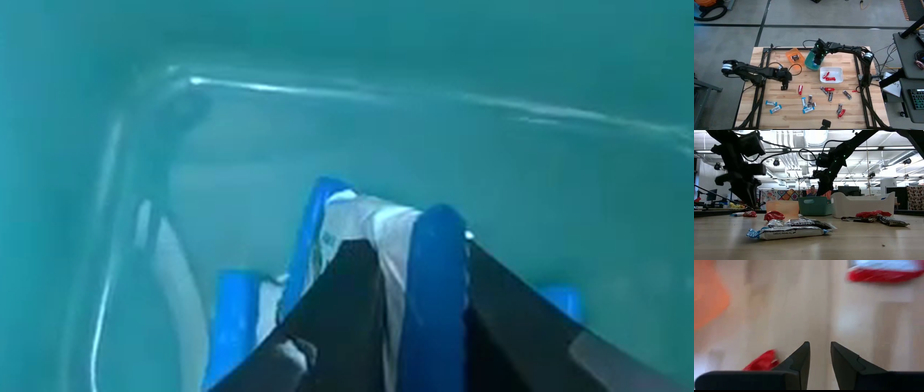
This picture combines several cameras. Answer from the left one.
1. Give me the range from the camera to the wrapper seen at (x=375, y=225).
A. 2.5 inches
B. 4.2 inches
C. 1.5 inches
D. 6.9 inches
B. 4.2 inches
2. Give me the range from the camera to the spot at (x=5, y=301).
A. 4.2 inches
B. 6.7 inches
B. 6.7 inches
3. Give me the range from the camera to the light blue-and-white candy seen at (x=421, y=340).
A. 3.5 inches
B. 1.7 inches
A. 3.5 inches
4. Give me the range from the camera to the spot at (x=177, y=247).
A. 14.6 inches
B. 7.7 inches
C. 4.0 inches
B. 7.7 inches
5. Give me the range from the camera to the spot at (x=447, y=55).
A. 7.0 inches
B. 12.7 inches
A. 7.0 inches
